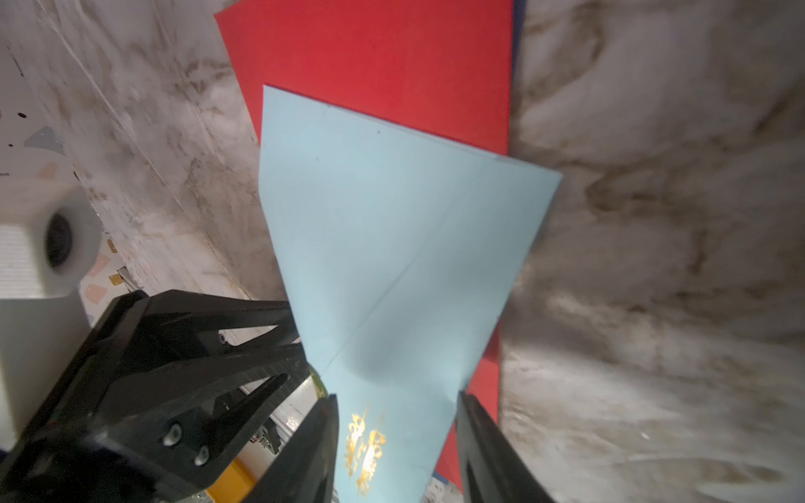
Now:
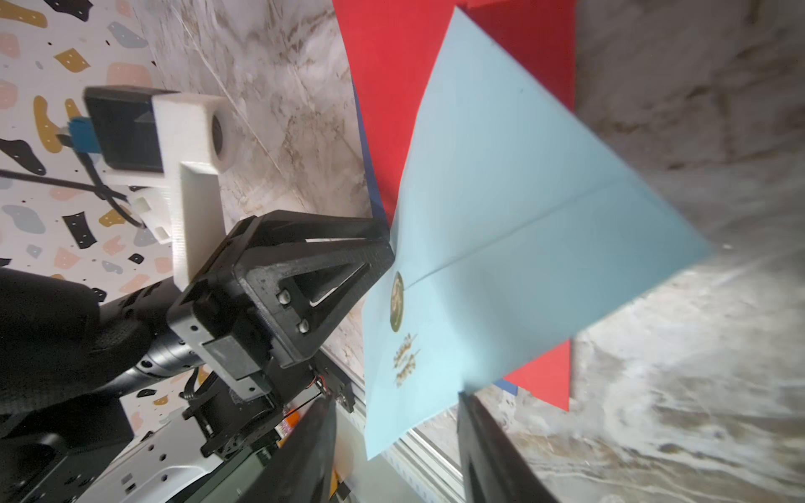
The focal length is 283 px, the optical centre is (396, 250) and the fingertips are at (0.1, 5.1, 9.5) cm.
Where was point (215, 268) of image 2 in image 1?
[62, 412]
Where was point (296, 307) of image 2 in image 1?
[190, 439]
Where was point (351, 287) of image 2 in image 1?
[268, 396]
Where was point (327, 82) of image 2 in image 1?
[239, 141]
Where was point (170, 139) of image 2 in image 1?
out of view
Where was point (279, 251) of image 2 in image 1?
[164, 382]
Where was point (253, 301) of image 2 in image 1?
[122, 454]
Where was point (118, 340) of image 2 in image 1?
out of view
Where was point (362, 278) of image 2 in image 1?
[280, 388]
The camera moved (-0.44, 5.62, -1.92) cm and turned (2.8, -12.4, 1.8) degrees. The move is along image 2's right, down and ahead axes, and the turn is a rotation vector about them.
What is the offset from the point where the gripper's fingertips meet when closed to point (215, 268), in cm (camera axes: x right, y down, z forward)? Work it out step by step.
Match in image 1: (62, 412)
Lens distortion: small
Without the rotation = (62, 412) rotated by (-2.8, 12.4, -1.8) degrees = (178, 406)
Parallax in y = 406 - 268 = 138 px
Pixels from centre = 406 - 250 = 156 px
Depth = (focal length · move down - pixels from centre · move ahead) / parallax = (283 · 5.62 - 156 · (-1.92)) / 138 = (1590.46 - (-299.52)) / 138 = 1889.98 / 138 = 13.7 cm
Right of the camera = (x - centre x) · depth / focal length = (215 - 396) · 13.7 / 283 = -8.8 cm
Down from the camera = (y - centre y) · depth / focal length = (268 - 250) · 13.7 / 283 = 0.9 cm
From the fingertips = (right, down, depth) - fingertips = (-8.8, 0.9, 13.7) - (0.1, 5.1, 9.5) = (-8.9, -4.2, 4.2) cm
Would closing now pinch that exact spot? no
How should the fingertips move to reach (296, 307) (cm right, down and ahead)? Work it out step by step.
Match in image 1: (190, 439)
Lens distortion: small
Without the rotation = (190, 439) rotated by (-2.8, 12.4, -1.8) degrees = (273, 441)
Parallax in y = 441 - 307 = 134 px
Pixels from centre = 441 - 250 = 191 px
Depth = (focal length · move down - pixels from centre · move ahead) / parallax = (283 · 5.62 - 191 · (-1.92)) / 134 = (1590.46 - (-366.72)) / 134 = 1957.18 / 134 = 14.6 cm
Right of the camera = (x - centre x) · depth / focal length = (296 - 396) · 14.6 / 283 = -5.2 cm
Down from the camera = (y - centre y) · depth / focal length = (307 - 250) · 14.6 / 283 = 2.9 cm
From the fingertips = (right, down, depth) - fingertips = (-5.2, 2.9, 14.6) - (0.1, 5.1, 9.5) = (-5.3, -2.2, 5.1) cm
Would closing now pinch that exact spot? no
